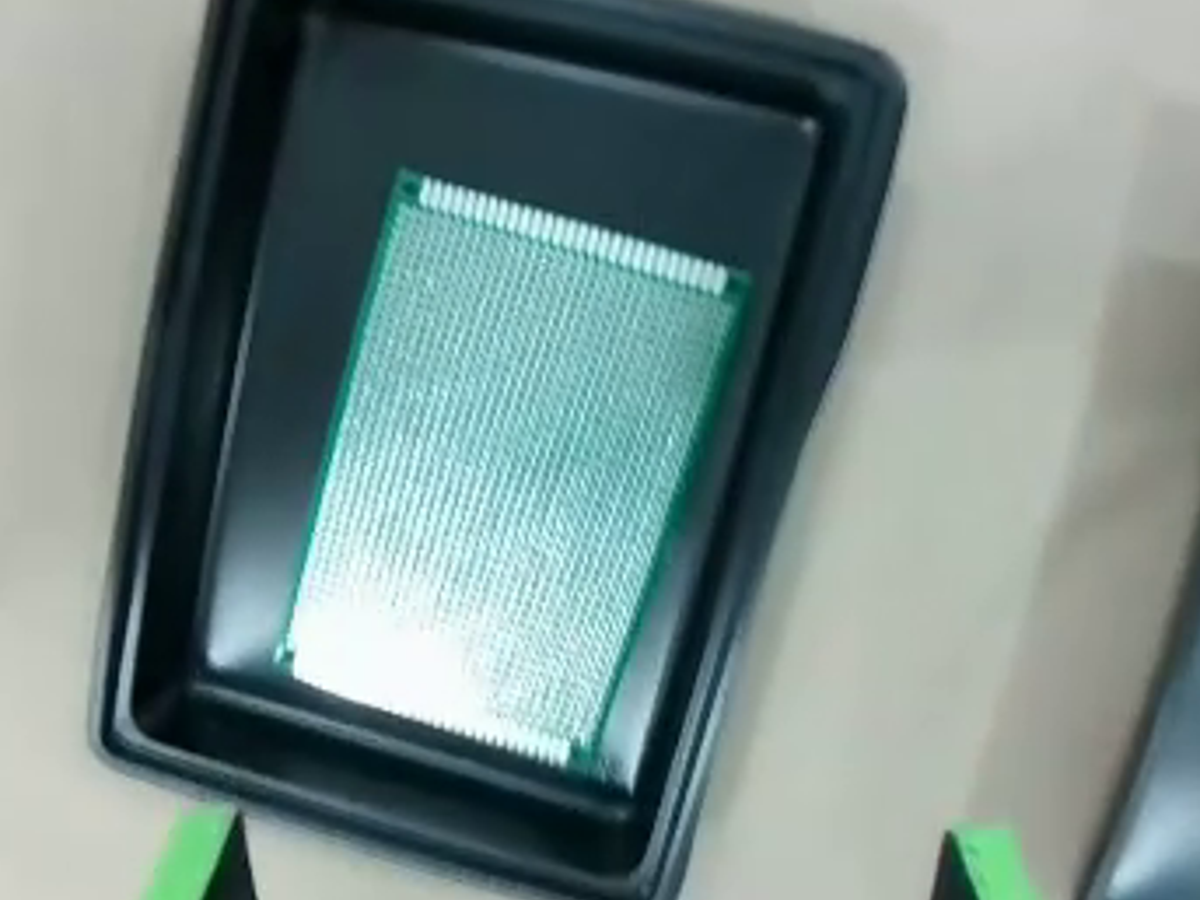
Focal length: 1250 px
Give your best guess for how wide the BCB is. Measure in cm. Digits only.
7.8

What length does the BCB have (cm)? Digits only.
12.2

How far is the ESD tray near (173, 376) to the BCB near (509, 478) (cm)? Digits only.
7.7

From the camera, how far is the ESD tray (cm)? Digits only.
25.4

